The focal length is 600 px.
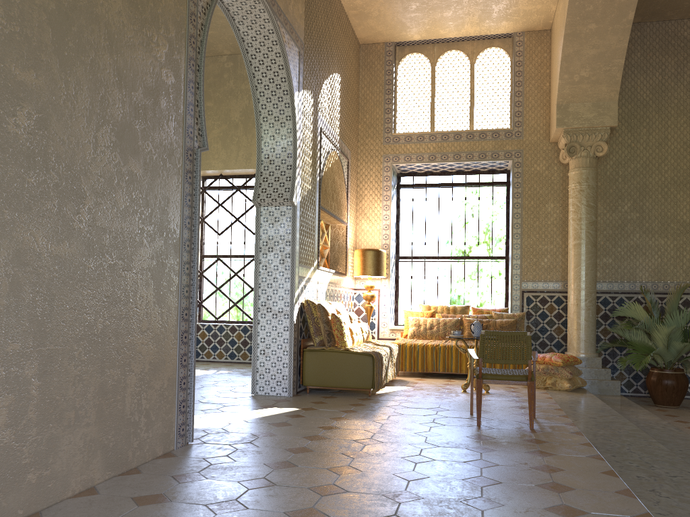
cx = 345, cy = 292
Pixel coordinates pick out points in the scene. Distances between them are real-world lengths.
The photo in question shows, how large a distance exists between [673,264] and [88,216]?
40.8 ft

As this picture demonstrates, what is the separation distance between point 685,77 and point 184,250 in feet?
40.3

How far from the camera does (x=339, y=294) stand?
12.9 metres

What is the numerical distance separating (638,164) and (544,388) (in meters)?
5.77

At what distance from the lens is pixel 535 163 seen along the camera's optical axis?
13.7 meters

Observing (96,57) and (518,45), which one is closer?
(96,57)

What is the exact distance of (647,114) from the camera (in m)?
13.3

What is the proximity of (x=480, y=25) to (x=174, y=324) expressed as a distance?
1112 cm

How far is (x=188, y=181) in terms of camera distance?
6159 mm

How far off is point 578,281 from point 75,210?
35.1ft

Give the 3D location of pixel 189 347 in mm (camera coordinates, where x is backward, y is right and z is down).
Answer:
(-6250, -1627, 579)

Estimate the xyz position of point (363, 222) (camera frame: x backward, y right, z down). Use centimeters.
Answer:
(-1457, 45, -169)

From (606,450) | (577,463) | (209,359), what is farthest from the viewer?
(209,359)

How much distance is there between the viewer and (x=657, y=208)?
43.1ft

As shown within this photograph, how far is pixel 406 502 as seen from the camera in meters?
4.48

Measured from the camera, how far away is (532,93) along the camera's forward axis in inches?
543

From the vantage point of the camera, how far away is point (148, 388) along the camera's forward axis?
5.48 meters

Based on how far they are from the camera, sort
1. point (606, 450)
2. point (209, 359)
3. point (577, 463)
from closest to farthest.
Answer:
point (577, 463), point (606, 450), point (209, 359)

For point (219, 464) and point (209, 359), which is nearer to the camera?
point (219, 464)

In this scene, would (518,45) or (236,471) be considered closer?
(236,471)

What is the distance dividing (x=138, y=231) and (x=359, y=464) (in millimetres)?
2917

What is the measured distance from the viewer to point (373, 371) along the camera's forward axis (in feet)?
31.9

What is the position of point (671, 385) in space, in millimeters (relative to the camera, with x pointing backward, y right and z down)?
(-11495, 6290, 1805)
